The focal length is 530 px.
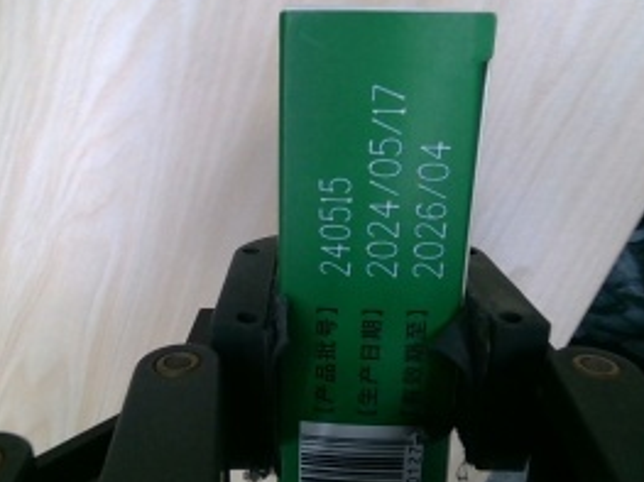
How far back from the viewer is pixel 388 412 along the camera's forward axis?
0.288 feet

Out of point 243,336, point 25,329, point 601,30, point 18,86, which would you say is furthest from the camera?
point 25,329

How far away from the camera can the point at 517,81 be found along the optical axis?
0.24 meters

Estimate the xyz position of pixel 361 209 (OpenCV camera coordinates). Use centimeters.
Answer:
(0.6, -0.5, 8.2)

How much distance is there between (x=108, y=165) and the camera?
0.26 m

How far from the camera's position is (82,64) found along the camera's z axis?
9.84 inches

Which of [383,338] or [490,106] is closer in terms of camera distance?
[383,338]

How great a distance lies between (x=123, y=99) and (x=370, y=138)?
20.7 cm

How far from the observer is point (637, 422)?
0.199 feet

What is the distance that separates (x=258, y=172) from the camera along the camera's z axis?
25.5 cm

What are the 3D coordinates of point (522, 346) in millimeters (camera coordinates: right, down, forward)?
(29, 15, 77)

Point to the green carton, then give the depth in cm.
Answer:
[385, 194], 8.1 cm

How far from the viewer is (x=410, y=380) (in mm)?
87

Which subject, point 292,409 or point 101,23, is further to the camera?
point 101,23

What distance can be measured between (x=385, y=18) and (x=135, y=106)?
20.5 centimetres

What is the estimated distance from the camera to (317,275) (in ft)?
0.28

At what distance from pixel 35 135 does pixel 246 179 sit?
4.22 inches
